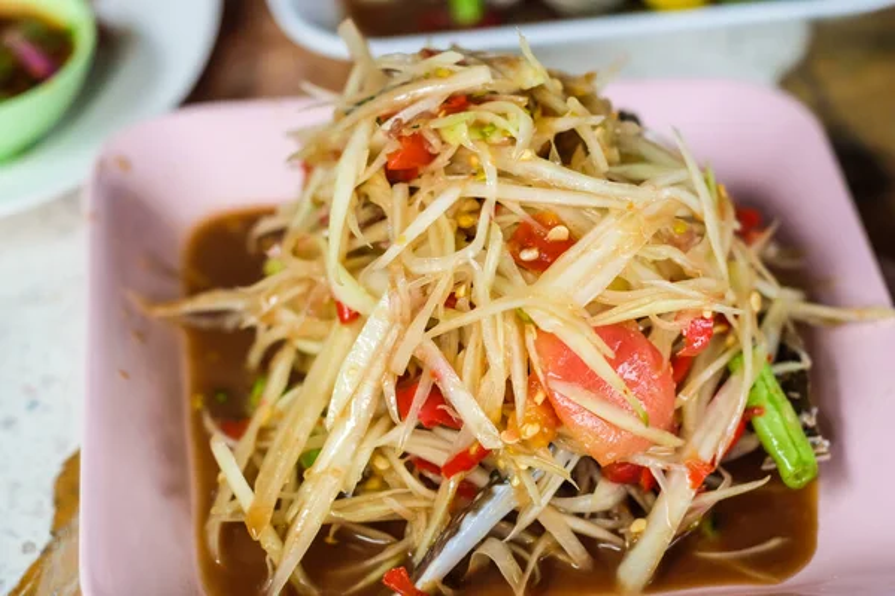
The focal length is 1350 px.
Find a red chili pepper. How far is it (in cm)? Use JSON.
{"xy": [539, 243], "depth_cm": 32.3}
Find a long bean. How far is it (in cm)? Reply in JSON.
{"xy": [780, 429], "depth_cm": 33.4}
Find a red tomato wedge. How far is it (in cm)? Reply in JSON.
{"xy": [631, 373], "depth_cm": 31.5}
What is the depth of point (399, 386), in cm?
32.7
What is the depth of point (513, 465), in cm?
31.7
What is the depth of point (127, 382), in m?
0.345
